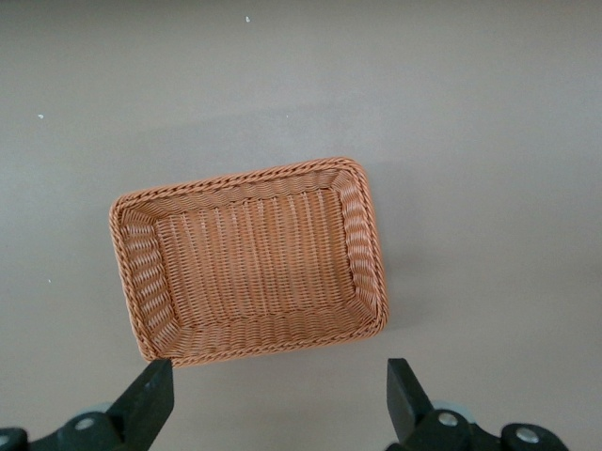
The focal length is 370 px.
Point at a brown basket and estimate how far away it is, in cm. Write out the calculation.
Position in the image: (249, 263)
Edge pixels: (123, 286), (378, 242)
Size in the image = √((378 − 123)² + (286 − 242)²) = 259 px
Physical size ≈ 34.4 cm
Depth = focal length × physical size ÷ size in the image = 370 × 34.4 ÷ 259 = 49.1 cm
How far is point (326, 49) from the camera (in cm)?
51.2
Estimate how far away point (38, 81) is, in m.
0.522
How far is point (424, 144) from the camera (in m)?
0.522
